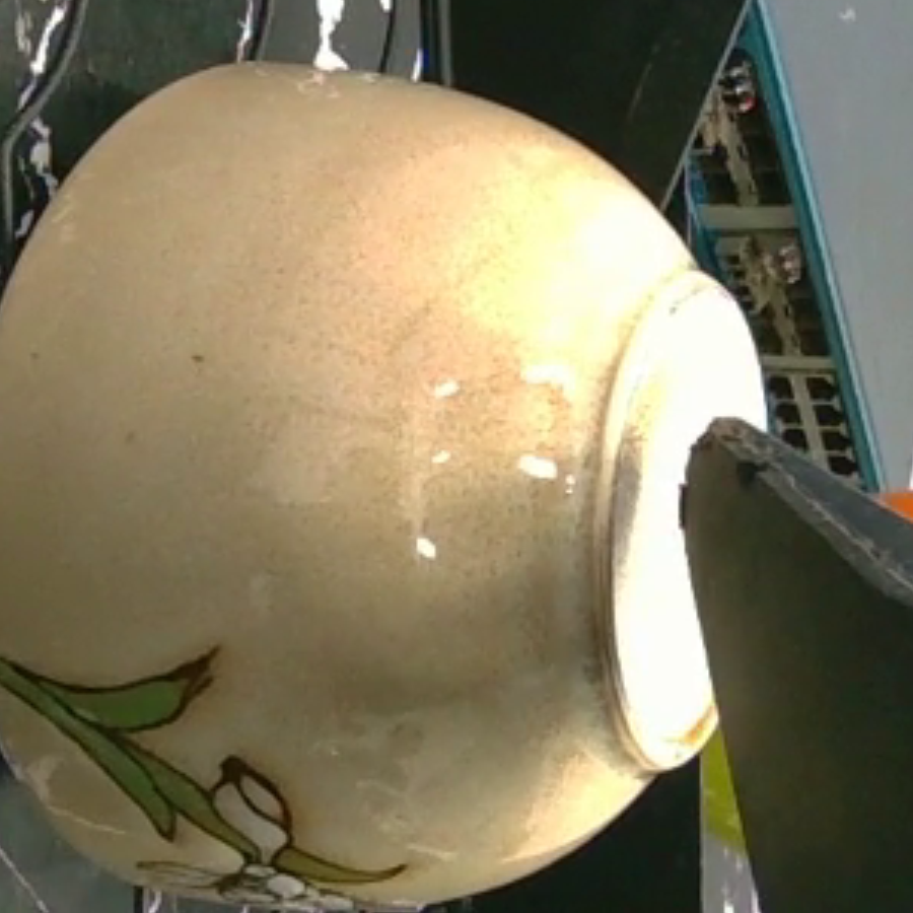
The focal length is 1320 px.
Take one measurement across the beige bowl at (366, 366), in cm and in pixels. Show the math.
Actual span: about 9.3 cm
Edges: (290, 903), (419, 86)
Apparent span = sqrt((419 - 290)^2 + (903 - 86)^2) = 827 px
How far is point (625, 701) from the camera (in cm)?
13.6
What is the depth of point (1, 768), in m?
0.187
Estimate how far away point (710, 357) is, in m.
0.153
